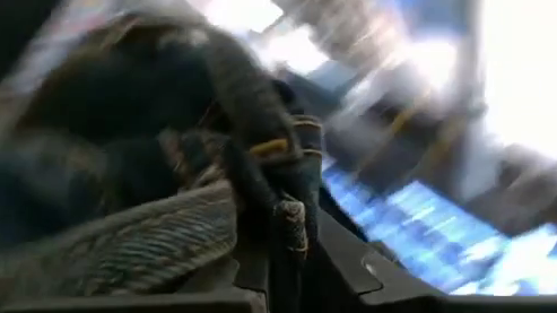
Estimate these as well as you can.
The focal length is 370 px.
* **the spot at pixel (x=315, y=257) depth from viewpoint:** 7.8 centimetres
* **distance camera to the spot at pixel (x=314, y=245):** 8.0 centimetres
* **range to the spot at pixel (x=295, y=236):** 8.2 centimetres
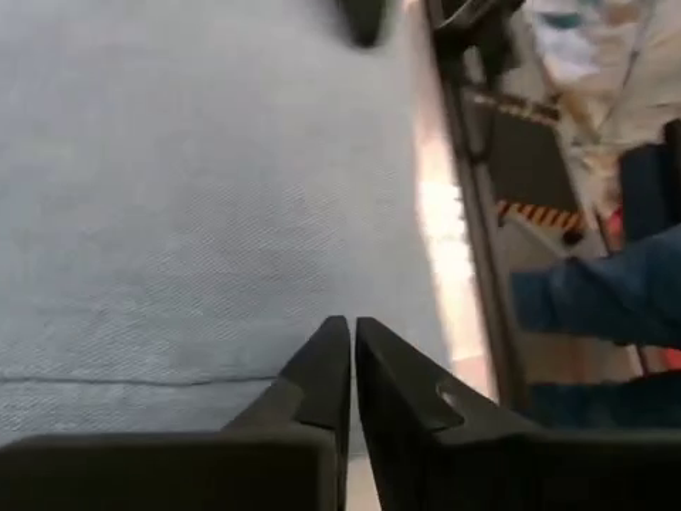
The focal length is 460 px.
* **the spot at pixel (x=122, y=240) depth from viewpoint:** 13.2 centimetres
* **distance camera to the spot at pixel (x=615, y=80):** 199.1 centimetres
* **range to the spot at pixel (x=436, y=393):** 6.9 centimetres
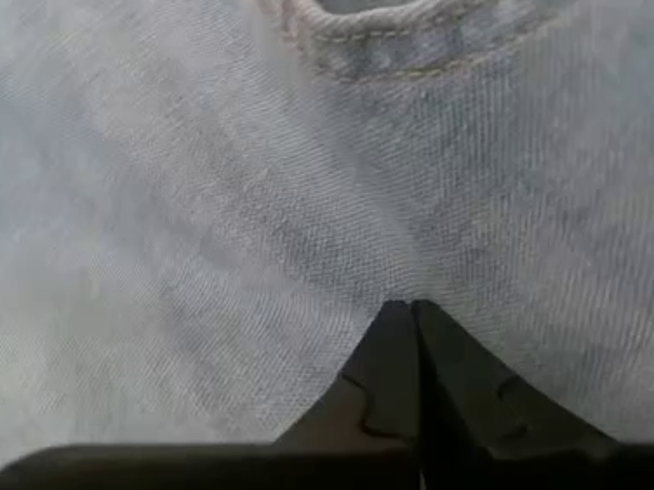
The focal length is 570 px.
* **the spot at pixel (x=315, y=271) depth from viewpoint:** 13.1 centimetres
* **distance camera to the spot at pixel (x=322, y=117):** 13.5 centimetres
* **range to the spot at pixel (x=216, y=54):** 15.5 centimetres
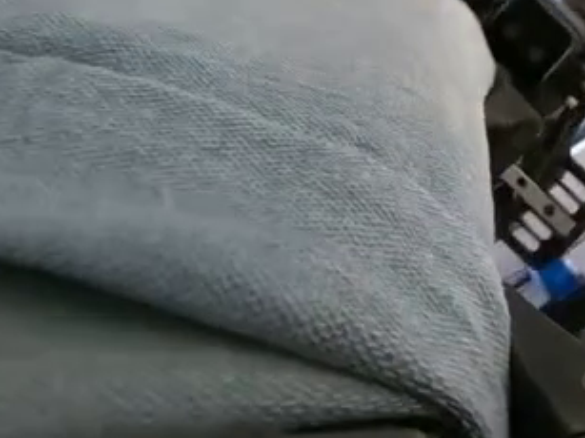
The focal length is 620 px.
* **the spot at pixel (x=52, y=326) depth from viewpoint:** 8.3 centimetres
* **distance camera to the spot at pixel (x=580, y=92):** 31.0 centimetres
* **range to the spot at pixel (x=355, y=277):** 7.6 centimetres
